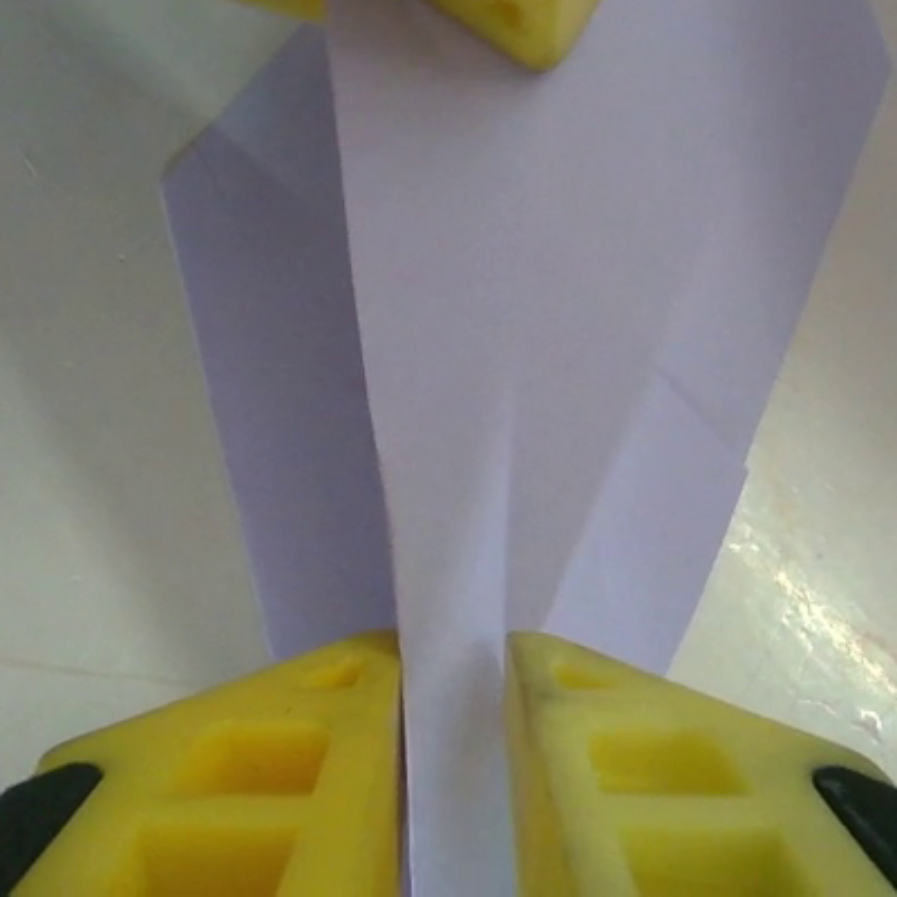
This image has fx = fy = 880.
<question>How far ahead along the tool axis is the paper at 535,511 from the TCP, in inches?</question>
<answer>1.2</answer>
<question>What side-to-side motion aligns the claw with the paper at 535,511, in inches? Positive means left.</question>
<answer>-0.4</answer>
